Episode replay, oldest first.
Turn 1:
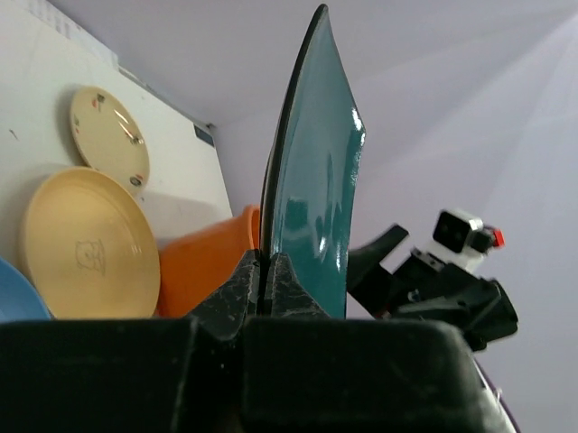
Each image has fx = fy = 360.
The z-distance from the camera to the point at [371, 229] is 0.900 meters.
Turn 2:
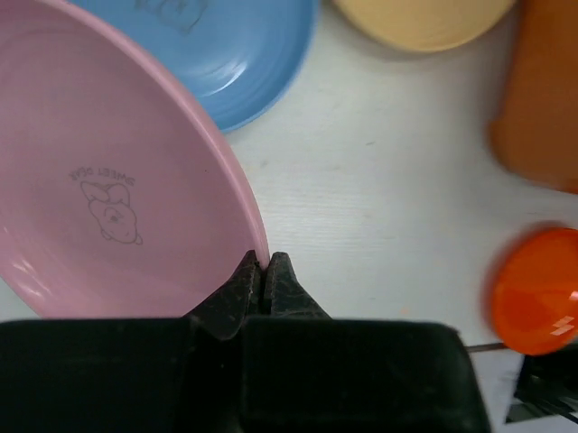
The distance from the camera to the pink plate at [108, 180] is 0.164 meters.
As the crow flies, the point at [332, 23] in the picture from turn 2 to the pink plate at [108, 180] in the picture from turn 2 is 0.215 meters.
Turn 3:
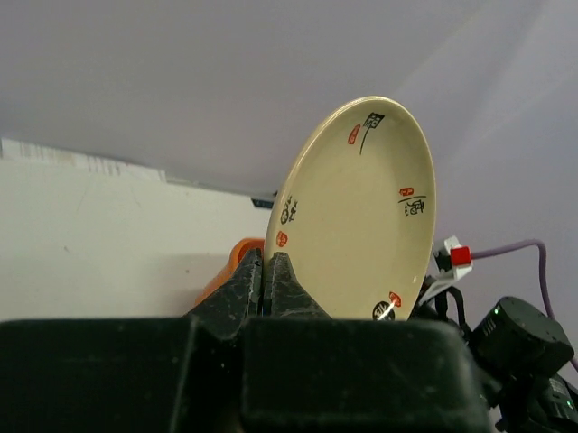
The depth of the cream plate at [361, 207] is 0.204 meters.
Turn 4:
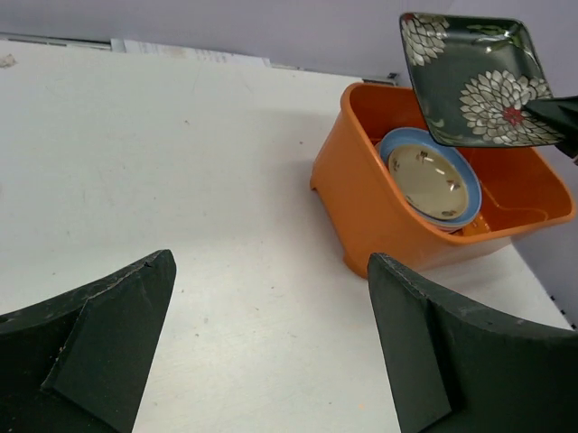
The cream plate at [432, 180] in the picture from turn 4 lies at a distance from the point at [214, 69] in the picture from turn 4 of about 0.454 meters.
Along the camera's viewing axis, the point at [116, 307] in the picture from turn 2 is 0.200 meters out.
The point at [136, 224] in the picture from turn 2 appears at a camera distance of 0.172 meters.
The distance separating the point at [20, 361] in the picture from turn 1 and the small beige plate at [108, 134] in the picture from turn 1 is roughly 0.532 meters.
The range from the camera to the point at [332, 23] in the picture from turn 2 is 0.278 meters.
